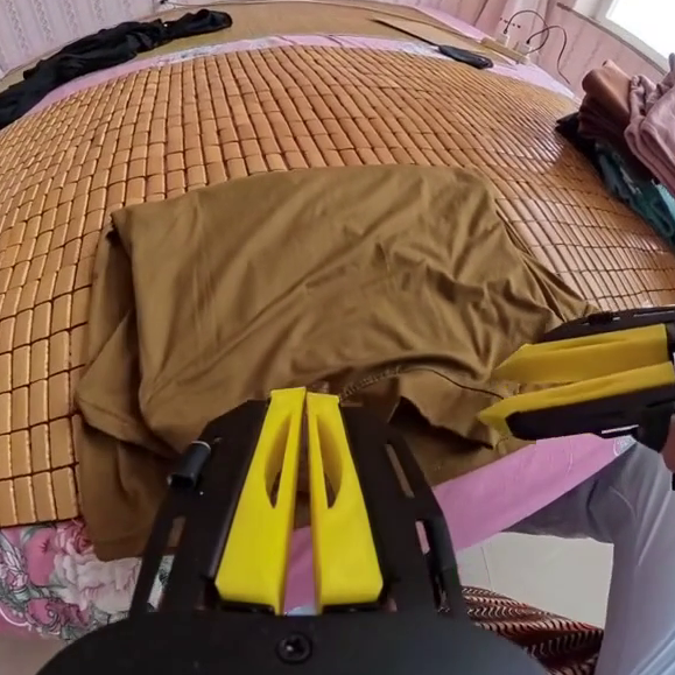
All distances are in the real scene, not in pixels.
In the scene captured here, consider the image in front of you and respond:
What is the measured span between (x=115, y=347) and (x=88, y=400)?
49mm

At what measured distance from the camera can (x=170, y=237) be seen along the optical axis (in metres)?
0.280

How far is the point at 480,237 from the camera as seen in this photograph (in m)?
0.350

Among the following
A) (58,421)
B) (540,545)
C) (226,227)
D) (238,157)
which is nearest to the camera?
(58,421)

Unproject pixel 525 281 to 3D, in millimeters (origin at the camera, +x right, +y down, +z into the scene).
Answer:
(202, -65, 325)

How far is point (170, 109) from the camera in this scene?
1.472ft

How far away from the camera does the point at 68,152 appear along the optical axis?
1.253 ft

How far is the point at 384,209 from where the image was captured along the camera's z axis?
34.5 cm

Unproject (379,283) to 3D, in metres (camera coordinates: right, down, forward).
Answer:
(0.039, -0.050, 0.305)

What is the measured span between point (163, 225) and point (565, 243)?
50.9cm

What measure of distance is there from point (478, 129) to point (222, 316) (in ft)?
1.907

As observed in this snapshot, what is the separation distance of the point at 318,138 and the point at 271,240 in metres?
0.247

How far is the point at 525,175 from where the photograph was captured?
1.559 feet

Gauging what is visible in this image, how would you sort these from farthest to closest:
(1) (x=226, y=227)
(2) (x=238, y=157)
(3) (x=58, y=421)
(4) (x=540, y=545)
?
(4) (x=540, y=545) > (2) (x=238, y=157) > (1) (x=226, y=227) > (3) (x=58, y=421)

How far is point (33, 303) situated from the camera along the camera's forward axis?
0.832ft

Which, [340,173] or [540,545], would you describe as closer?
[340,173]

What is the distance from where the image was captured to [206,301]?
0.849 feet

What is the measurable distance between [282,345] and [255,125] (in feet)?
1.241

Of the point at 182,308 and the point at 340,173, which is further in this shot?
the point at 340,173

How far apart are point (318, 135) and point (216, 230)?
10.14 inches

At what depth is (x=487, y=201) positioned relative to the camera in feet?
1.219

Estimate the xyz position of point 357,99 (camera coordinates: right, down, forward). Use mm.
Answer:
(43, -424, 509)

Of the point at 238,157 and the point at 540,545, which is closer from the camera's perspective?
the point at 238,157
